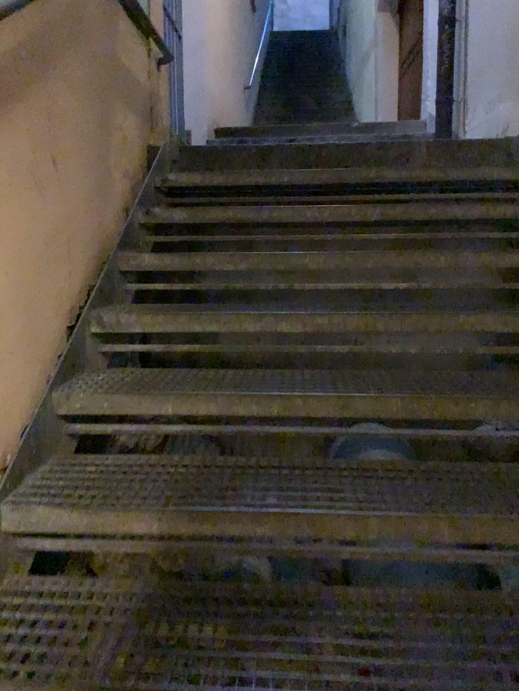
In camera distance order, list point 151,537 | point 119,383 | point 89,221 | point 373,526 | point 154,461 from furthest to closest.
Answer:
point 89,221
point 119,383
point 154,461
point 151,537
point 373,526

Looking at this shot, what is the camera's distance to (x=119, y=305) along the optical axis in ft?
5.93

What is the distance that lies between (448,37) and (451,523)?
11.9ft

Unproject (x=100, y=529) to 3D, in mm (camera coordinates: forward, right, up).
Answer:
(1200, -332, -401)

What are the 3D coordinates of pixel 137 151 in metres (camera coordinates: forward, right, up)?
(2.62, -0.55, 0.85)

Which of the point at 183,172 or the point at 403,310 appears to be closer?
the point at 403,310

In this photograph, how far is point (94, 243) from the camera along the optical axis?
6.42ft

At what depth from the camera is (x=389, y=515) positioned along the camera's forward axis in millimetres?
1154

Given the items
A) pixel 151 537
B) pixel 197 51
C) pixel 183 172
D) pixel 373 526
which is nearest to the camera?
pixel 373 526

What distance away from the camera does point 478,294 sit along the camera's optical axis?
1.86 meters

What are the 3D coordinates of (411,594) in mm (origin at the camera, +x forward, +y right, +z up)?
(1116, 297, -499)

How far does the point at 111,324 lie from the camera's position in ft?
5.66

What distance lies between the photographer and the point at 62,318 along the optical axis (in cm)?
165

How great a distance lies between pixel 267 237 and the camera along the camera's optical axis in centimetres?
214

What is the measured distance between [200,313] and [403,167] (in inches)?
56.2

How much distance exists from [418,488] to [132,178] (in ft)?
5.97

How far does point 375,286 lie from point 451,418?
2.00ft

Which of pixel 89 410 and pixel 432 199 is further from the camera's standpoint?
pixel 432 199

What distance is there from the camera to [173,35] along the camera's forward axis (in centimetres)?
423

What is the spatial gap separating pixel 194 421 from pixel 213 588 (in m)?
0.40

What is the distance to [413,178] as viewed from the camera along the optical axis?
2.49 metres

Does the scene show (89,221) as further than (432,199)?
No

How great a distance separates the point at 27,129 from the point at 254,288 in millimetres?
828
